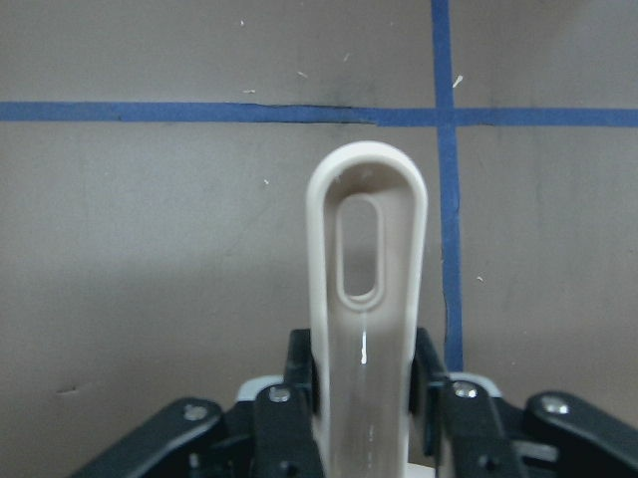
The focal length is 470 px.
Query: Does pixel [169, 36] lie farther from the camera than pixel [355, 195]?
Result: yes
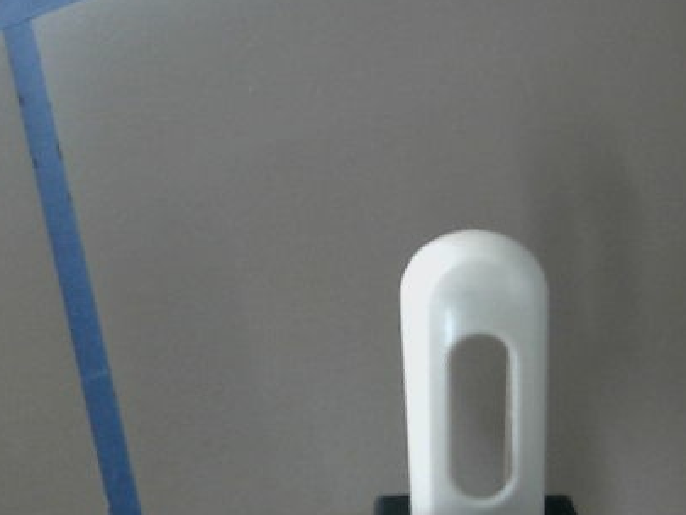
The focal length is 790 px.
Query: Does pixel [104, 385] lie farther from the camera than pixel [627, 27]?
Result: yes
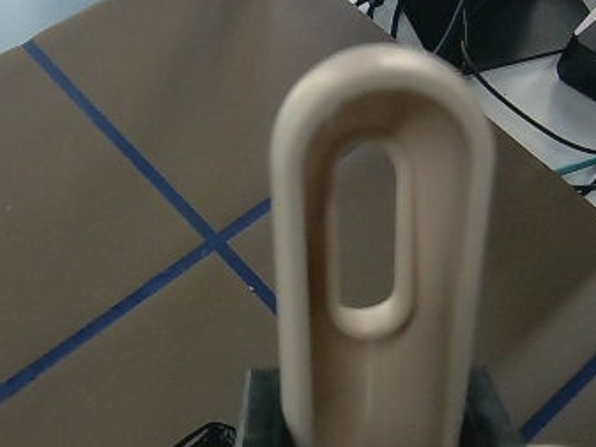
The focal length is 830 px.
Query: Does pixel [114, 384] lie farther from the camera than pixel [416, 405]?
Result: yes
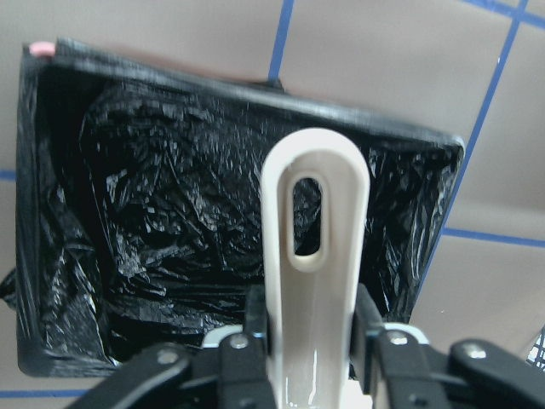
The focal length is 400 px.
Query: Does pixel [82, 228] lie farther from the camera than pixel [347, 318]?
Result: yes
